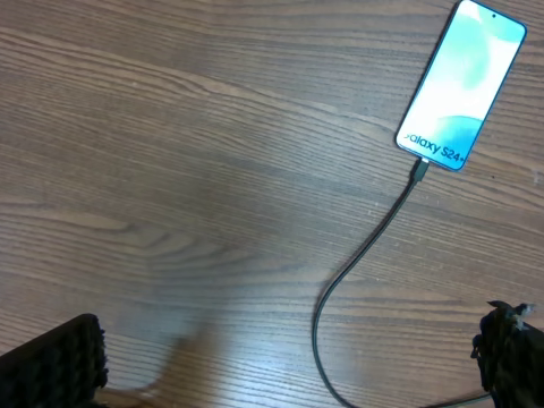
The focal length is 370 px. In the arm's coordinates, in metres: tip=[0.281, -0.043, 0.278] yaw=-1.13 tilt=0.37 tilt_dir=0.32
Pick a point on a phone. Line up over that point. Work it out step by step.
Phone: pixel (482, 39)
Where the gripper would land: (266, 214)
Error right in the image ≈ 0.210 m
Error up in the image ≈ 0.176 m
Image right, in the arm's axes = (cos(yaw), sin(yaw)) = (cos(-1.13), sin(-1.13)) = (0.427, -0.904)
Image up, in the arm's axes = (-sin(yaw), cos(yaw)) = (0.904, 0.427)
Move = error right × image right + error up × image up = 0.210 × (0.427, -0.904) + 0.176 × (0.904, 0.427) = (0.249, -0.115) m
New position = tip + move = (0.281, -0.043) + (0.249, -0.115) = (0.530, -0.158) m
Distance to move = √(0.249² + (-0.115)²) = 0.274 m
Already lined up (within 0.02 m)? 0.274 ≥ 0.02, so no
